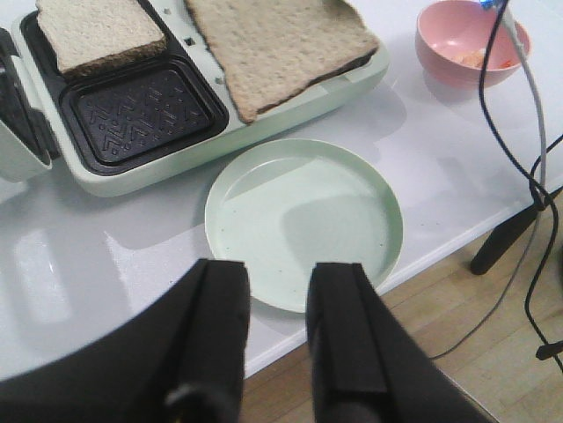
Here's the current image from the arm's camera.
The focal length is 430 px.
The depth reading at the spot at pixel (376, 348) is 80 mm.
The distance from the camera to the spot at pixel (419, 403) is 66 mm.
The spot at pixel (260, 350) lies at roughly 353 mm from the camera.
